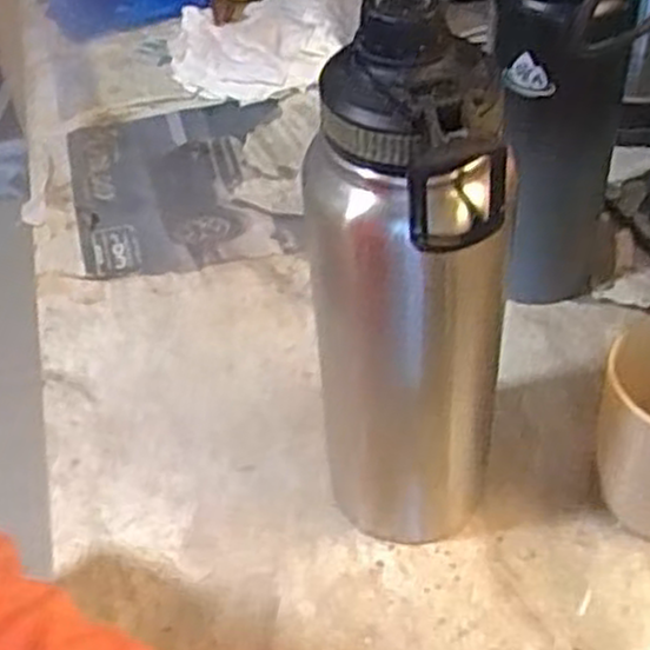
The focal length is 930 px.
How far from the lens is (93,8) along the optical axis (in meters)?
0.91

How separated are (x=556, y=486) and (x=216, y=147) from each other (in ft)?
1.26

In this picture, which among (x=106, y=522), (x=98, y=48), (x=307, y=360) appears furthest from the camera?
(x=98, y=48)

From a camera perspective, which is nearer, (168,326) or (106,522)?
(106,522)

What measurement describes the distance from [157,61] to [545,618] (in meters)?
0.60

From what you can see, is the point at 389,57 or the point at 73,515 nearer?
the point at 389,57

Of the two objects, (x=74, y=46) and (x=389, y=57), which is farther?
(x=74, y=46)

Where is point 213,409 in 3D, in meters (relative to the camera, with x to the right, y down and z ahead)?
(-0.067, 0.051, 0.569)

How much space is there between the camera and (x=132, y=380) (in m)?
0.59

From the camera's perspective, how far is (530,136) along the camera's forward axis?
0.52 metres

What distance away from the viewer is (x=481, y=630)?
0.47m

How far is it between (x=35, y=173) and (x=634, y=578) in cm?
54.0

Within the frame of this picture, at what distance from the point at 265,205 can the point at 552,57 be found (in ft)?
0.90

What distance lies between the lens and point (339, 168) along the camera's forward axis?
1.139ft

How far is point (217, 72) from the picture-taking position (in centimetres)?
80.2

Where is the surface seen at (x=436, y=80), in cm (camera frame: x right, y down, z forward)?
(3.9, -8.6, 32.4)

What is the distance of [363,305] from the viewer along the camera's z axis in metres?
0.39

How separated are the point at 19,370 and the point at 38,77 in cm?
139.3

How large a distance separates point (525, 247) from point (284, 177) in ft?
0.69

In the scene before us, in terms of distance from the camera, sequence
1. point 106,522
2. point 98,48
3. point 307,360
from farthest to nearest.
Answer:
1. point 98,48
2. point 307,360
3. point 106,522

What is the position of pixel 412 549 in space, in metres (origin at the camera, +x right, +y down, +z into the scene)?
(0.046, 0.118, 0.497)

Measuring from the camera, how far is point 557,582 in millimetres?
478

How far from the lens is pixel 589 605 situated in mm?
467
